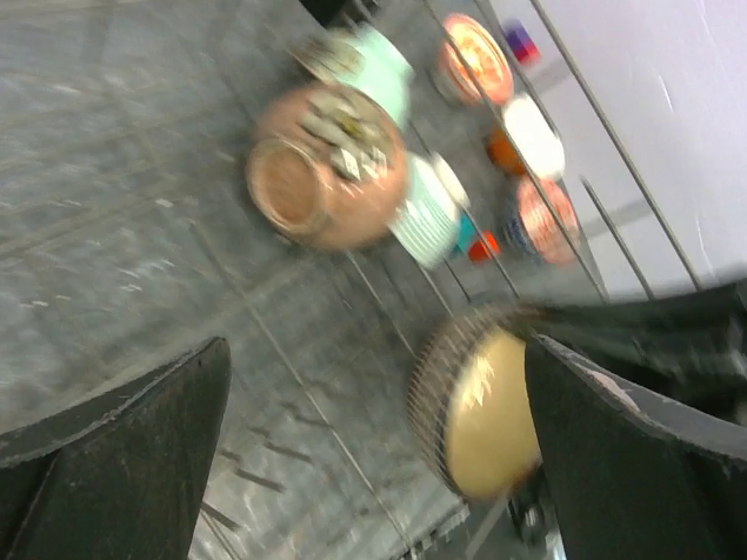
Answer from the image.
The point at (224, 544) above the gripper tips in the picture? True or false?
false
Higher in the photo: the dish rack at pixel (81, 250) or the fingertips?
the dish rack at pixel (81, 250)
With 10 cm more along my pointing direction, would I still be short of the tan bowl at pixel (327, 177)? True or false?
true
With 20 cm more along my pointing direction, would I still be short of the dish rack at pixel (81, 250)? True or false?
false
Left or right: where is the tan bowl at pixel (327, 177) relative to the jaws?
left
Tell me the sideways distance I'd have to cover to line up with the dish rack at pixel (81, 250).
8.3 in to the left
